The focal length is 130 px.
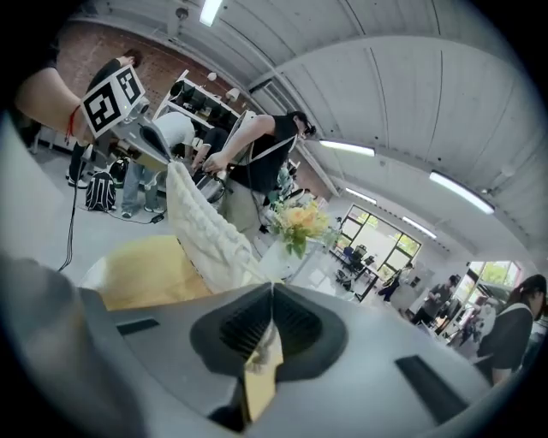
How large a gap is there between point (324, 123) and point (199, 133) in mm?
2558

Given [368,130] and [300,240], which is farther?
[368,130]

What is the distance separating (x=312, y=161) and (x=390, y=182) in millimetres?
2389

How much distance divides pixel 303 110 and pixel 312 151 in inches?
67.10

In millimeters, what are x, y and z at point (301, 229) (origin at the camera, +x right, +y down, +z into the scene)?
(60, 24, 301)

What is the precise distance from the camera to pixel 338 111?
183.2 centimetres

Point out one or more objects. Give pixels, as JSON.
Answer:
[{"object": "bag", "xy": [205, 231]}]

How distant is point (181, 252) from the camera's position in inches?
12.88

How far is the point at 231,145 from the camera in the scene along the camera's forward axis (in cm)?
59.9

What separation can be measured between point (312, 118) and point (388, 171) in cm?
218.9

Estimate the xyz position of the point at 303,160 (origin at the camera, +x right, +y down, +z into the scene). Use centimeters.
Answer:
(90.1, -195.5, 399.6)

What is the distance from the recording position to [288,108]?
7.094 ft

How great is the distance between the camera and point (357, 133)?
2082mm

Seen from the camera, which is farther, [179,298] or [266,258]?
[266,258]

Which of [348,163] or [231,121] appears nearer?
[231,121]

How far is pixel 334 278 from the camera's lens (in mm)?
3052

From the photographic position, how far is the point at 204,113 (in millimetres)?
1565

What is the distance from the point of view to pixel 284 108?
213.1cm
